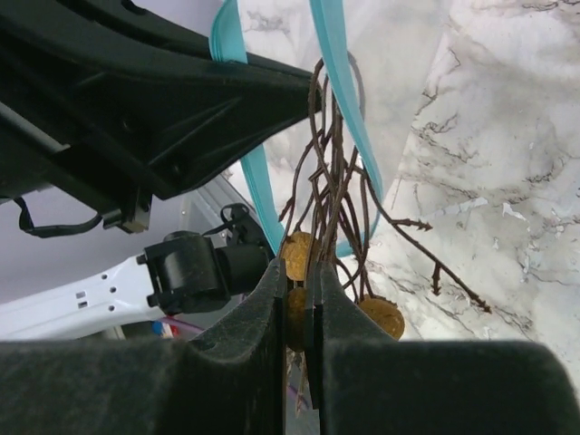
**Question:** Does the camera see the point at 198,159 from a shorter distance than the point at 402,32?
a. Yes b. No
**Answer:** a

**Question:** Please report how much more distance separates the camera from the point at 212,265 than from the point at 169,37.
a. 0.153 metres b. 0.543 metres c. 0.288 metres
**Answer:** c

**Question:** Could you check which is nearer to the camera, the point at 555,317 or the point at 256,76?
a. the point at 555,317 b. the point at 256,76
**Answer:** b

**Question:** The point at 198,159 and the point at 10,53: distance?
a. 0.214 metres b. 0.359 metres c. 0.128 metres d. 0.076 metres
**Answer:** d

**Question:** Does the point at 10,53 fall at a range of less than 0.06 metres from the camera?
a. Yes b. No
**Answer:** b

